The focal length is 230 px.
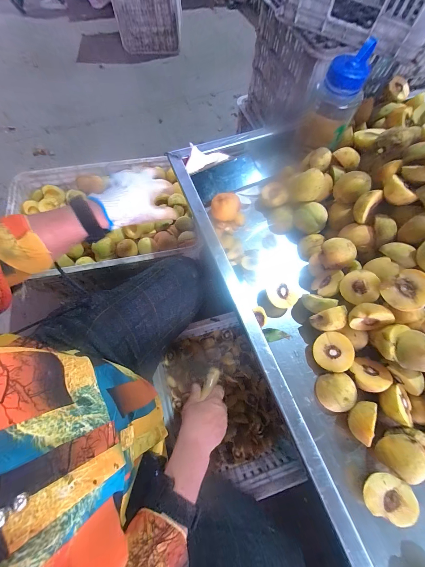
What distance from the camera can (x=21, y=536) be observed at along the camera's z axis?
149 millimetres

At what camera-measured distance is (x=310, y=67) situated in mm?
533

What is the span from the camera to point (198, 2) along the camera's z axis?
1.79 meters

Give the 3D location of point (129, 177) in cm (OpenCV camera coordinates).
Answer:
(-12.7, -16.2, 35.1)

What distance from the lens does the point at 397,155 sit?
1.339 ft

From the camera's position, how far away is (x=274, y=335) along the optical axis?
41.4cm

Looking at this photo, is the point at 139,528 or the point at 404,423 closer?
the point at 139,528

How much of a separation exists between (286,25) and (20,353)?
84.0 centimetres

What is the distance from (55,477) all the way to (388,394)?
1.408 feet

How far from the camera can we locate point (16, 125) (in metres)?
1.23

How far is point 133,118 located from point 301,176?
1.30 metres

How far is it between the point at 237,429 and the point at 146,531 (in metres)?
0.35

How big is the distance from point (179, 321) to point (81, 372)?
0.22 meters

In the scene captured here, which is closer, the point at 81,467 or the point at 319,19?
the point at 81,467

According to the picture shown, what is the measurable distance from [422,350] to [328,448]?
0.20 m

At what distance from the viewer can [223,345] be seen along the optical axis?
0.63 m

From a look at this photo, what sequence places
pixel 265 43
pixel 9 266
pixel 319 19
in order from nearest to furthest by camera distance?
pixel 9 266 < pixel 319 19 < pixel 265 43

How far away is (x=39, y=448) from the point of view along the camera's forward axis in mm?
186

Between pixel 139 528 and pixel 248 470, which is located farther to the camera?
pixel 248 470

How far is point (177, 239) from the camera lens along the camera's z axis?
64.5cm

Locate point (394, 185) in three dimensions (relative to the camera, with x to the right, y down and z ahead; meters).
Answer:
(0.301, -0.161, 0.378)

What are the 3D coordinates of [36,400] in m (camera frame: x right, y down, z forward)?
(-0.157, 0.104, 0.203)

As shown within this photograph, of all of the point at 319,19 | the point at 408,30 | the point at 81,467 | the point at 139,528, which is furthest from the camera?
the point at 319,19
